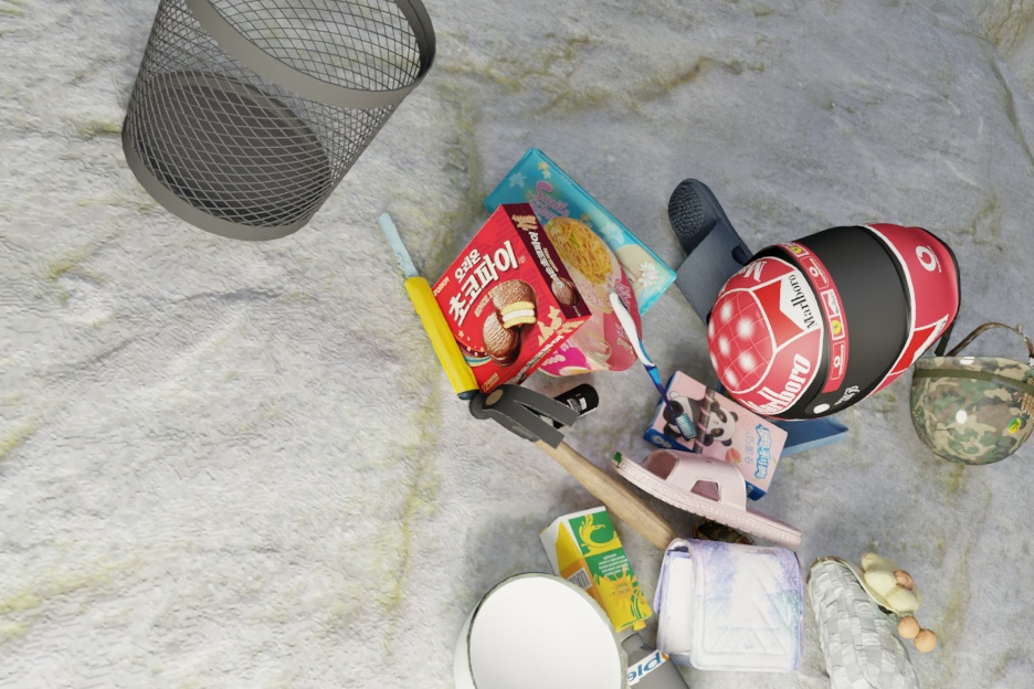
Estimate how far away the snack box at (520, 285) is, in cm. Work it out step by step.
Edges: (472, 237), (542, 361)
Actual size parallel to the image plane ≈ 14.2 cm
Size in the image = √((542 - 472)² + (361 - 237)²) = 142 px
Focal length ≈ 1010 px
Distance from the camera = focal length × actual size / size in the image = 1010 × 14.2 / 142 = 101.0 cm
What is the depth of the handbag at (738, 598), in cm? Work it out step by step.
Edges: (653, 605), (804, 605)
Actual size parallel to the image plane ≈ 15.3 cm
Size in the image = 804 - 653 = 151 px
Distance from the camera = focal length × actual size / size in the image = 1010 × 15.3 / 151 = 102.3 cm
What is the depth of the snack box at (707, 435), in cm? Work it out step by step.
Edges: (658, 403), (776, 467)
Actual size parallel to the image plane ≈ 15.3 cm
Size in the image = √((776 - 658)² + (467 - 403)²) = 134 px
Distance from the camera = focal length × actual size / size in the image = 1010 × 15.3 / 134 = 115.3 cm
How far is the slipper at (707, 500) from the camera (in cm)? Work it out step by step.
Edges: (614, 466), (801, 534)
Actual size parallel to the image plane ≈ 21.3 cm
Size in the image = √((801 - 614)² + (534 - 466)²) = 199 px
Distance from the camera = focal length × actual size / size in the image = 1010 × 21.3 / 199 = 108.1 cm
